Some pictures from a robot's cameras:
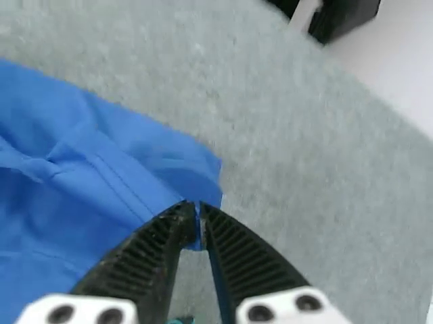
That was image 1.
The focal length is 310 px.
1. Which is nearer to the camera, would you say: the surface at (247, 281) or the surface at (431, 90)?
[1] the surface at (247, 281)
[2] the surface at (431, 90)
1
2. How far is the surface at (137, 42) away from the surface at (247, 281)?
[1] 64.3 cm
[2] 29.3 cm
2
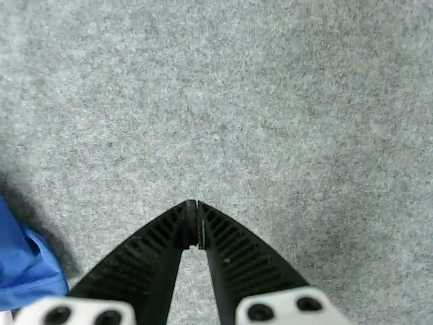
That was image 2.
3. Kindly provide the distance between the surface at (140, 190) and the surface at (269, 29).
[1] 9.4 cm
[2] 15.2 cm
2
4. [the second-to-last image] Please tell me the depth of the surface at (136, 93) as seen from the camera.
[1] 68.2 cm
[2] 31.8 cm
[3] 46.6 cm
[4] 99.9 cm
2
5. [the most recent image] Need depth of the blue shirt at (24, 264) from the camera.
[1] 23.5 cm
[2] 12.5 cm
1
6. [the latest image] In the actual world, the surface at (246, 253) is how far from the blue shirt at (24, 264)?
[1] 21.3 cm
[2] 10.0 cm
1
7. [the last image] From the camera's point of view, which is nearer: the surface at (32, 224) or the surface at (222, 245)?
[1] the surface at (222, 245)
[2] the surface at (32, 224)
1
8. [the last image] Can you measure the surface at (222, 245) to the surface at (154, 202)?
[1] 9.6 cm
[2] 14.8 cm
2
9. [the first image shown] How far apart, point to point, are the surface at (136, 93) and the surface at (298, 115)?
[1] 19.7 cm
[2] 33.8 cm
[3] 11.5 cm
1
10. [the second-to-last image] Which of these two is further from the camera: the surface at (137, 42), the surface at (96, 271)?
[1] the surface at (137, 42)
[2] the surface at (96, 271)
1
